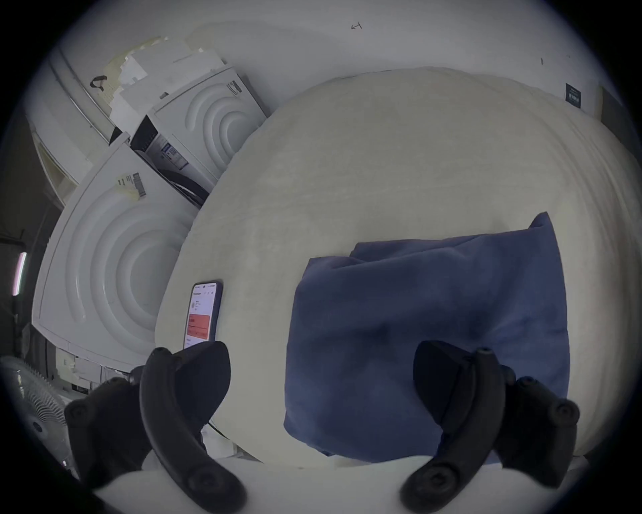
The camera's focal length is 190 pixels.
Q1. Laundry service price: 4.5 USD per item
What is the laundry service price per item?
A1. The laundry service price is 4.5 USD per item.

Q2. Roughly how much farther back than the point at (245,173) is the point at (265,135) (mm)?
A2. 81

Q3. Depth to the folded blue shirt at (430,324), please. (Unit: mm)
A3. 132

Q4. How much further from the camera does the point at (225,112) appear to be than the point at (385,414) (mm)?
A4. 460

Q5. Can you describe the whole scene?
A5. A wide, fisheye view looks down on a pale, fabric-covered surface with a folded dark blue cloth on the right and a phone with a lit screen on the left. White machines with round ridged panels stand on the left, and a fan is partly visible in the lower left corner. Two black gripper arms reach in from the bottom edge.

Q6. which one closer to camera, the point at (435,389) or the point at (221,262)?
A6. point at (435,389)

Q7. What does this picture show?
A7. A folded dark blue cloth lies on a pale, cushioned surface in front of two black gripper arms, with a phone nearby.

